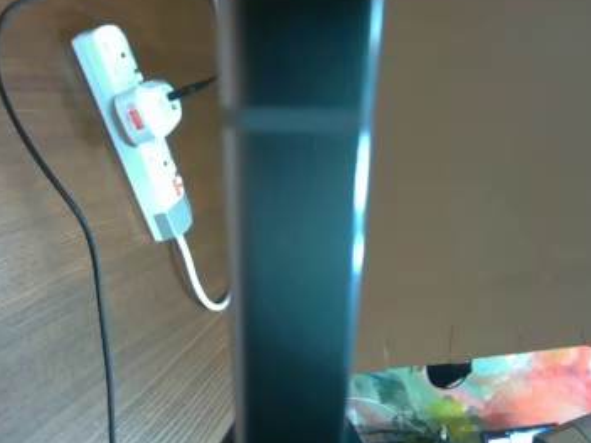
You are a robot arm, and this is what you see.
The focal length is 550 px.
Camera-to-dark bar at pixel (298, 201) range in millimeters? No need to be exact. ~50 millimetres
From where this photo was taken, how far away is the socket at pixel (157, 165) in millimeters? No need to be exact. ~529 millimetres
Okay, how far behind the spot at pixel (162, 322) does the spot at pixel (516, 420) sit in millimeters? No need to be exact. ~1875 millimetres
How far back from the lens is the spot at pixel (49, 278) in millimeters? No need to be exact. ~406 millimetres
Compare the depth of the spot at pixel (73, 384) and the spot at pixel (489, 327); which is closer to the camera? the spot at pixel (73, 384)
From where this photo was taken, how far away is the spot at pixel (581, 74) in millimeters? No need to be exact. ~809 millimetres
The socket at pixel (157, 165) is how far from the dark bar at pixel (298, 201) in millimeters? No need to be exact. ~501 millimetres
